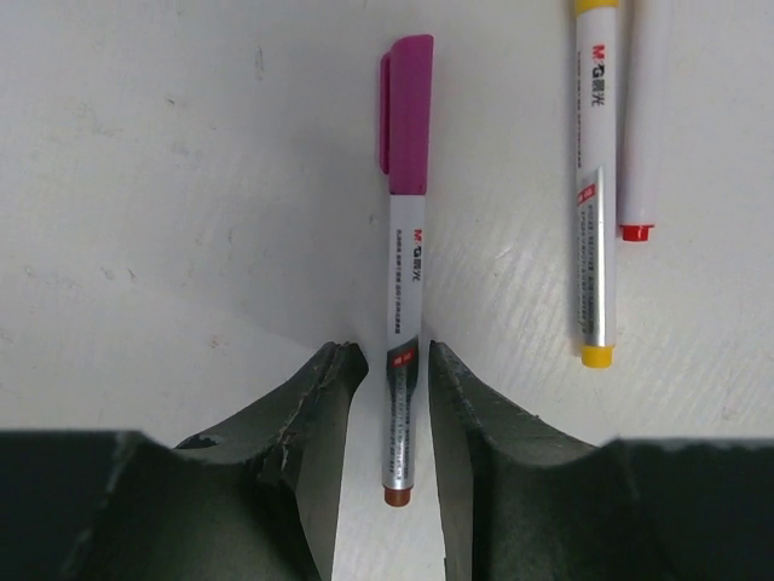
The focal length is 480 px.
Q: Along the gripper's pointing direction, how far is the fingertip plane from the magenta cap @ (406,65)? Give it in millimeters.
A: 48 mm from the fingertips.
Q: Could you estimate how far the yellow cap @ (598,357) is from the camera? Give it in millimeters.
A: Estimated at 141 mm.
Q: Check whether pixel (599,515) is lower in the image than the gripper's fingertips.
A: Yes.
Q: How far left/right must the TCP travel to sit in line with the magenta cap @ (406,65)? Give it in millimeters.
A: Looks like 4 mm to the right.
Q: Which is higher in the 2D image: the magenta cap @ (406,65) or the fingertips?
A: In the 2D image, the magenta cap @ (406,65) appears higher than the fingertips.
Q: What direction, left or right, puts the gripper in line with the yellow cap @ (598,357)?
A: Easy: right.
